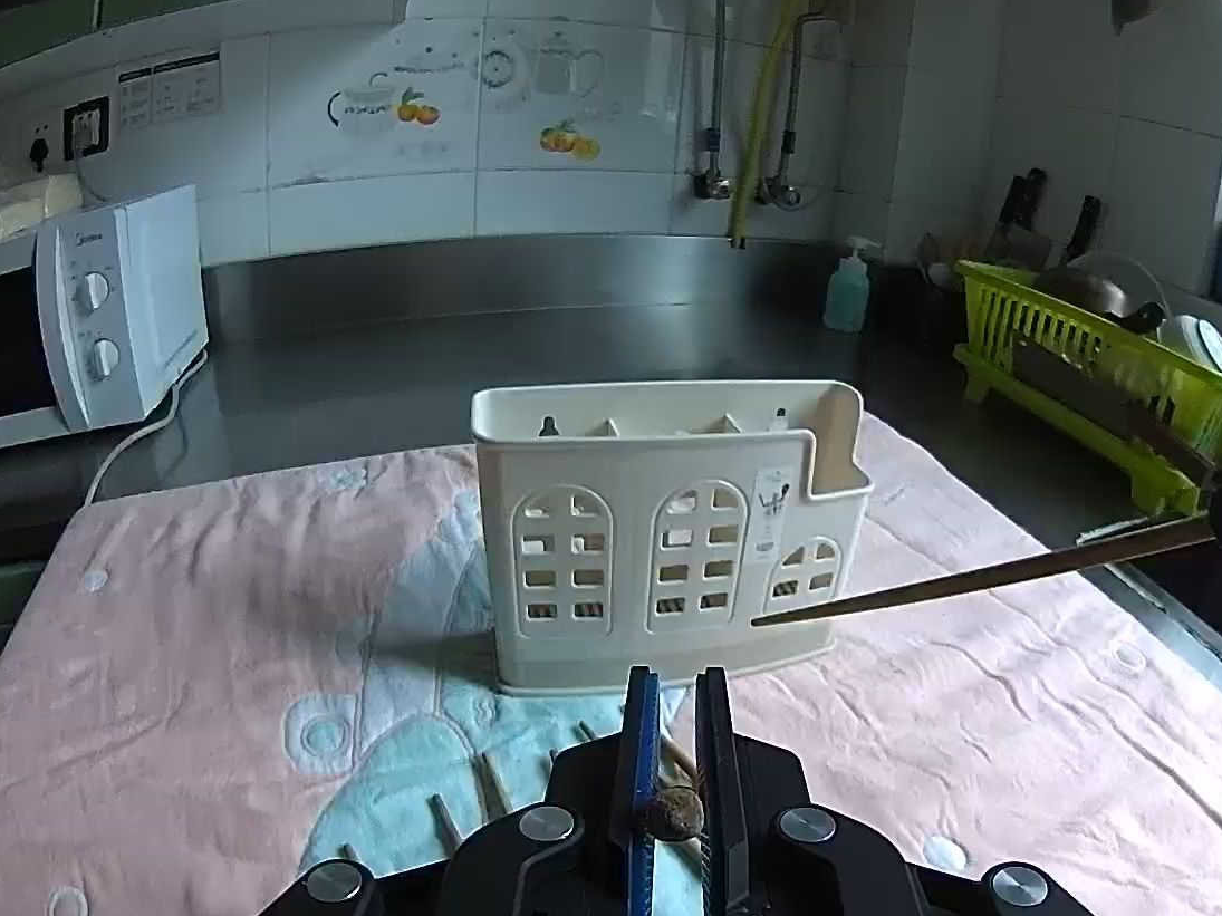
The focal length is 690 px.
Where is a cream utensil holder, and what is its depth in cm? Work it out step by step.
Pixel: (664, 536)
Edge pixels: (484, 545), (867, 509)
Apparent size = sqrt((867 - 484)^2 + (545 - 509)^2) = 385 px
True size: about 18.7 cm
Distance = focal length * true size / apparent size = 690 * 18.7 / 385 = 33.5 cm
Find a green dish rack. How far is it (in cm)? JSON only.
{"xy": [1122, 374], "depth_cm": 63.5}
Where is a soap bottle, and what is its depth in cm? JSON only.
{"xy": [850, 290], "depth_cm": 107.2}
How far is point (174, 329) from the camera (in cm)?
66.4
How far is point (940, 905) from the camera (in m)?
0.070
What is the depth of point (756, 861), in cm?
7.6
